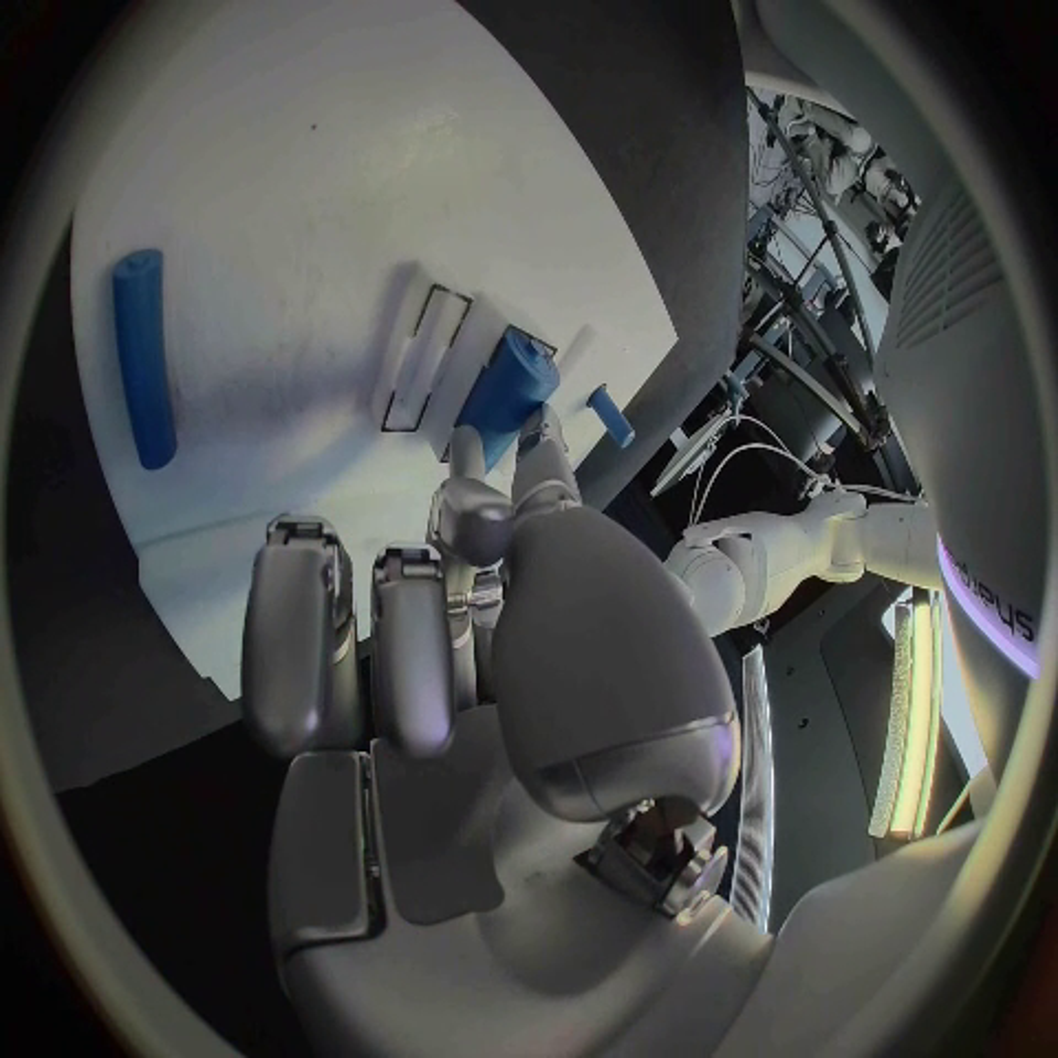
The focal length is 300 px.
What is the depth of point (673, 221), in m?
0.134
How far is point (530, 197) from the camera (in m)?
0.086
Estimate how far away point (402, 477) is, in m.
0.165
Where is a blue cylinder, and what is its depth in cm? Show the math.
Location: (519, 375)
Edge pixels: (478, 377), (528, 418)
Size in the image = sqrt((528 - 478)^2 + (418 - 377)^2) = 65 px
Physical size: about 2.6 cm
Distance from the camera = focal length * physical size / size in the image = 300 * 2.6 / 65 = 12.0 cm
